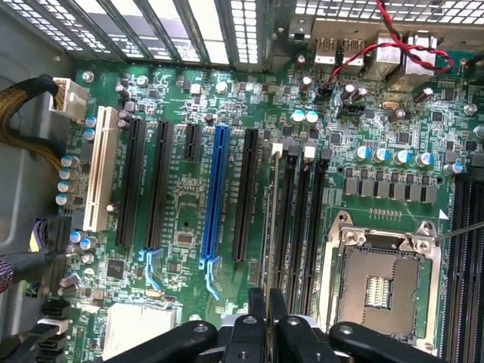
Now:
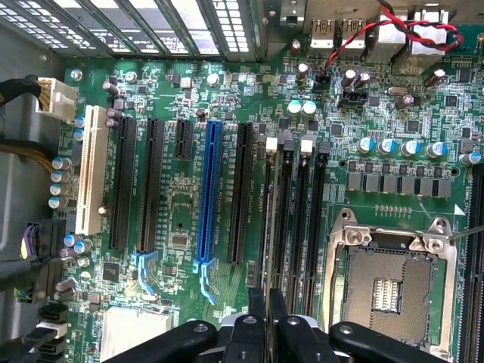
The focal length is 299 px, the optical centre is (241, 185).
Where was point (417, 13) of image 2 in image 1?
[410, 38]
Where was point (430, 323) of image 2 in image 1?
[417, 317]
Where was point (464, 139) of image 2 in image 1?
[448, 151]
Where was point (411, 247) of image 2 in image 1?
[400, 248]
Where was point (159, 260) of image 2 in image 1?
[164, 257]
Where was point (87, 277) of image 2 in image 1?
[90, 274]
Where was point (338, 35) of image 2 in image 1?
[338, 52]
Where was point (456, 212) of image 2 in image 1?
[441, 217]
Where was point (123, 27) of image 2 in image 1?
[142, 34]
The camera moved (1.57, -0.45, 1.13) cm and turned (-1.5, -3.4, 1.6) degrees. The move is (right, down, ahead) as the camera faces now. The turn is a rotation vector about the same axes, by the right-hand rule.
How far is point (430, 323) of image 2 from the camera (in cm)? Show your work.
In image 1: (417, 317)
Lens distortion: small
Corrected for the turn = (417, 317) rotated by (1.5, 3.4, -1.6) degrees = (443, 307)
Shift in y = 307 - 323 = -16 px
Pixels from centre = 307 - 185 = 122 px
Depth = (focal length * move down - pixels from centre * move ahead) / shift = (299 * (-0.45) - 122 * 1.13) / (-16) = (-134.55 - 137.86) / (-16) = -272.41 / (-16) = 17.0 cm
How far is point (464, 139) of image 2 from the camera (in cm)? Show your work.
In image 1: (448, 151)
Lens distortion: small
Corrected for the turn = (448, 151) rotated by (1.5, 3.4, -1.6) degrees = (475, 135)
Shift in x = 475 - 464 = 11 px
Pixels from centre = 475 - 241 = 234 px
Depth = (focal length * move right - pixels from centre * move ahead) / shift = (299 * 1.57 - 234 * 1.13) / 11 = (469.43 - 264.42) / 11 = 205.01 / 11 = 18.6 cm
